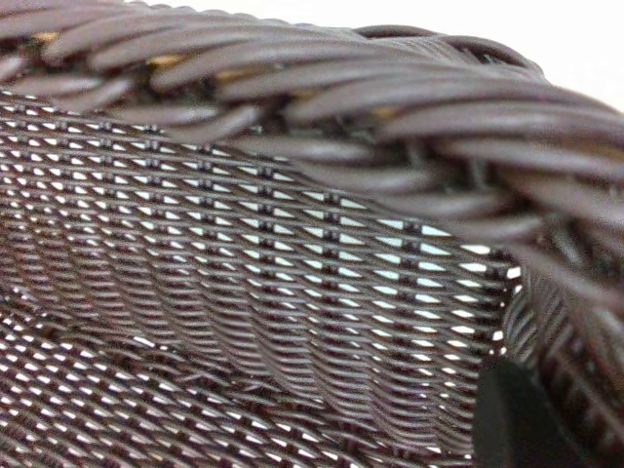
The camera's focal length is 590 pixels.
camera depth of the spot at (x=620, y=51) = 23.0 centimetres.
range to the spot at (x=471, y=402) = 20.4 centimetres.
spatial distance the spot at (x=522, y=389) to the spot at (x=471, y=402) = 10.3 centimetres.
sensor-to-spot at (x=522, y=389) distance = 10.8 centimetres.
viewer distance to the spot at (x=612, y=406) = 10.8 centimetres.
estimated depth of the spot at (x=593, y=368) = 11.4 centimetres.
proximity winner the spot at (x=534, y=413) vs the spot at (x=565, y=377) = The spot at (x=534, y=413).
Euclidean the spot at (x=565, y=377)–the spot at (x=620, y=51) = 16.2 centimetres.
